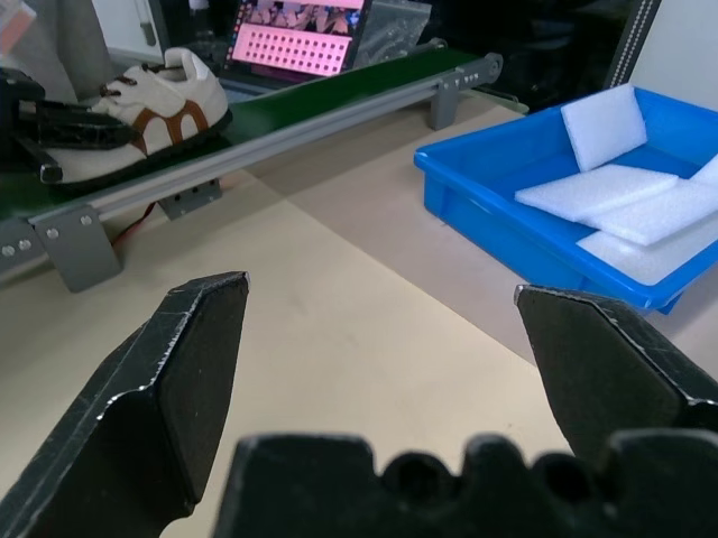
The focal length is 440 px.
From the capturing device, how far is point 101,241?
34.5cm

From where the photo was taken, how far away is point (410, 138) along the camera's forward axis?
0.573m

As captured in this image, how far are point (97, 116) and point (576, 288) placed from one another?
1.209 feet

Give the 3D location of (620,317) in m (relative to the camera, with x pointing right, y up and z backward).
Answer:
(0.044, -0.008, -0.073)

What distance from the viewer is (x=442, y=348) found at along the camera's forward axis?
1.020ft

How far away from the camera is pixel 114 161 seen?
342 mm

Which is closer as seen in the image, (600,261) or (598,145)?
(600,261)

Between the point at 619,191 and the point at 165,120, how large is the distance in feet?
1.368

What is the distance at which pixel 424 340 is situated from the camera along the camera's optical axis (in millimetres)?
317

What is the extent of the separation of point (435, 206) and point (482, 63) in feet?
0.980

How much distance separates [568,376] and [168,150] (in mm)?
369

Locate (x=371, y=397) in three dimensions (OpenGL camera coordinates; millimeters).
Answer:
(11, -81, -280)

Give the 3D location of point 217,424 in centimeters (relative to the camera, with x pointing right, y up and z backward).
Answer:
(-2.4, -2.7, -7.7)

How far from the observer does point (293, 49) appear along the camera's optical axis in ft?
2.820

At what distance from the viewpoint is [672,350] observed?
0.218 feet

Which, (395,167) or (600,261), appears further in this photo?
(395,167)

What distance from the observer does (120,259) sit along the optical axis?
1.259 ft

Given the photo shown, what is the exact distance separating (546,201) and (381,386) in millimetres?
262

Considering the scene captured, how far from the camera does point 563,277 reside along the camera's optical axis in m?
0.322

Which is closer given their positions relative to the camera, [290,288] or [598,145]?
[290,288]

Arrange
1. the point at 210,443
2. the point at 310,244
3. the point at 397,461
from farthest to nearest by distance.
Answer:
the point at 310,244
the point at 210,443
the point at 397,461

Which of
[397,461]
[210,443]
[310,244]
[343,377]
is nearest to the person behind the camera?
[397,461]

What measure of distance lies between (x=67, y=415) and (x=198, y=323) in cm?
2.1
